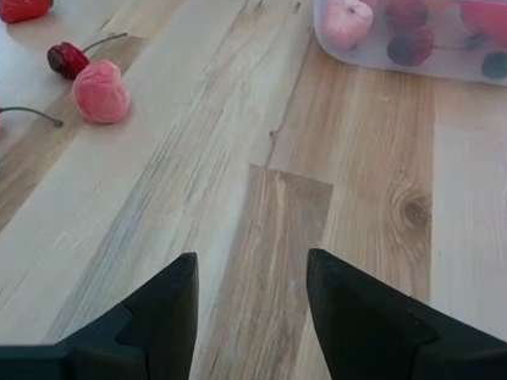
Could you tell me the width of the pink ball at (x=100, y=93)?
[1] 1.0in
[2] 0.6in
1
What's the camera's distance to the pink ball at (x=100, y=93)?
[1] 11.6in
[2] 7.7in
2
